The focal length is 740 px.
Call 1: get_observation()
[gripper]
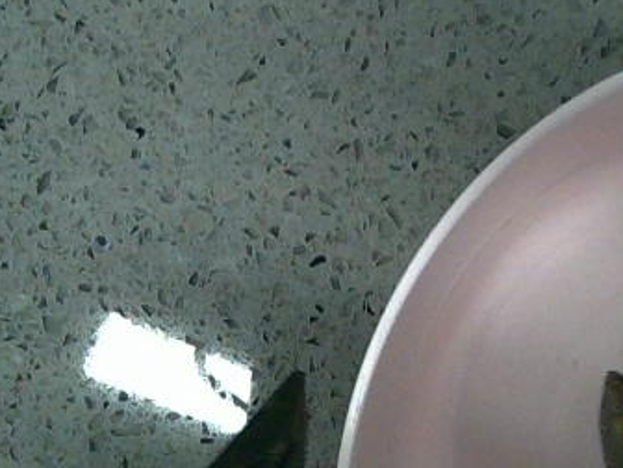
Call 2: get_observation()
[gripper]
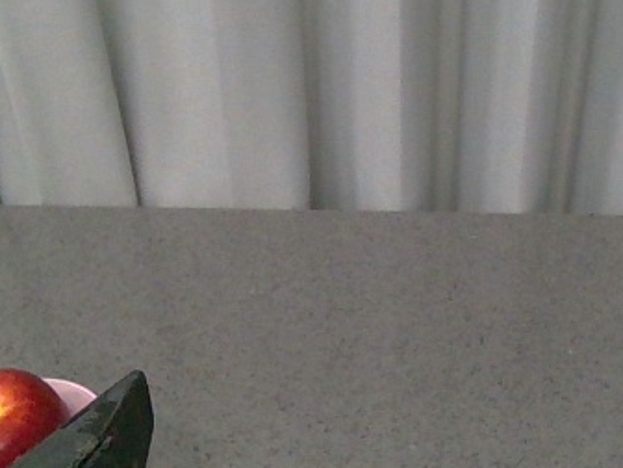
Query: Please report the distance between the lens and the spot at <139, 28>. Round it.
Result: Around 67 centimeters.
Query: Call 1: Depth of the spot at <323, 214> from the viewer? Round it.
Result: Around 13 centimeters.
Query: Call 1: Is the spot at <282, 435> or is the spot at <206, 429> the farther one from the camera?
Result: The spot at <206, 429>.
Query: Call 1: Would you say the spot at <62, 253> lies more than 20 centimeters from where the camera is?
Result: No.
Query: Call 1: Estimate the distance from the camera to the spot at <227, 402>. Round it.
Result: Around 13 centimeters.
